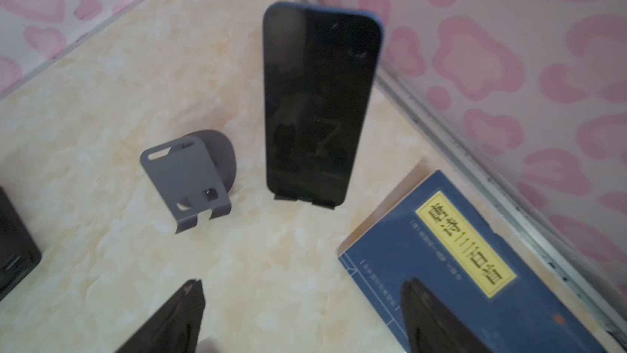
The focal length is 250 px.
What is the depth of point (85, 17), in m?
0.357
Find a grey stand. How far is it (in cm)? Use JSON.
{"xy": [191, 172], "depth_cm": 23.8}
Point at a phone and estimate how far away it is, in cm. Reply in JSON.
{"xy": [320, 43], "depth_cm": 14.6}
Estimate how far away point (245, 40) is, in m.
0.327
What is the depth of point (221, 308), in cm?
25.0
